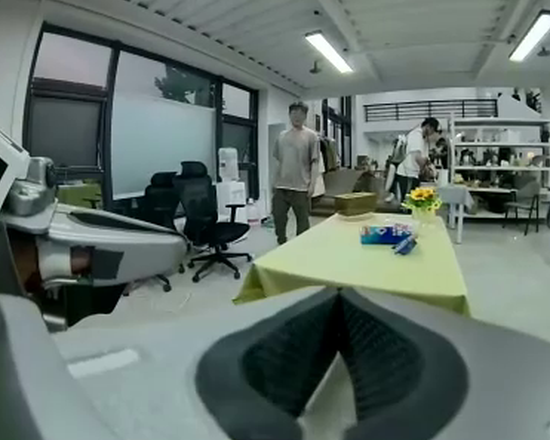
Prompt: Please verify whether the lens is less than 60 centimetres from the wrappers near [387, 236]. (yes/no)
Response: No

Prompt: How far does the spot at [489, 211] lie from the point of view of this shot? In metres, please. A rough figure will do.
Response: Somewhere near 2.73 metres.

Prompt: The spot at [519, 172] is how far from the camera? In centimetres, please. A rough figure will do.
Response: The camera is 223 centimetres from the spot at [519, 172].

